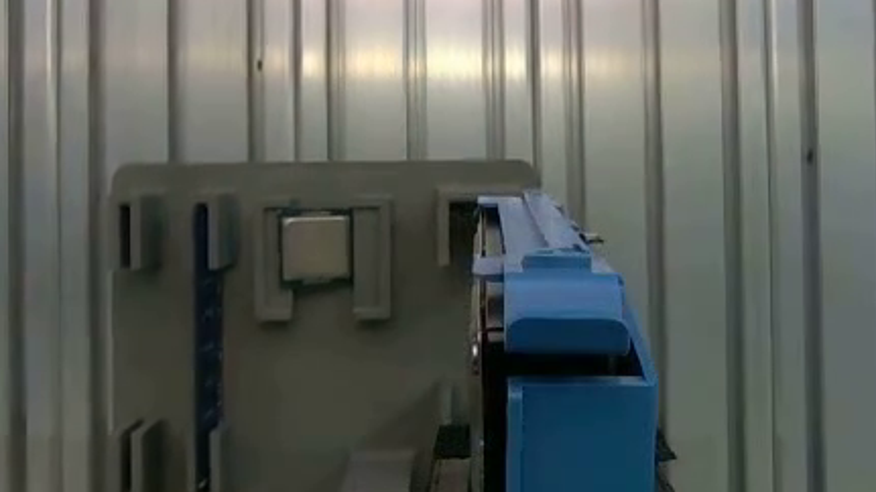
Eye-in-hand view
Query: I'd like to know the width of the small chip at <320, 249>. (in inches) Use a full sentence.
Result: To fit around the small chip at <320, 249>, the fingers should spread 1.3 inches.
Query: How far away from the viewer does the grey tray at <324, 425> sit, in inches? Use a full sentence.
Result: The depth of the grey tray at <324, 425> is 15.5 inches.
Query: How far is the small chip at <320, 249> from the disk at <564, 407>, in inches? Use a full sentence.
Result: As the crow flies, the small chip at <320, 249> to the disk at <564, 407> is 11.5 inches.
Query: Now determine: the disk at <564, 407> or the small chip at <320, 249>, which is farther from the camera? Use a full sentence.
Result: From the camera's viewpoint, the farther of the disk at <564, 407> and the small chip at <320, 249> is the small chip.
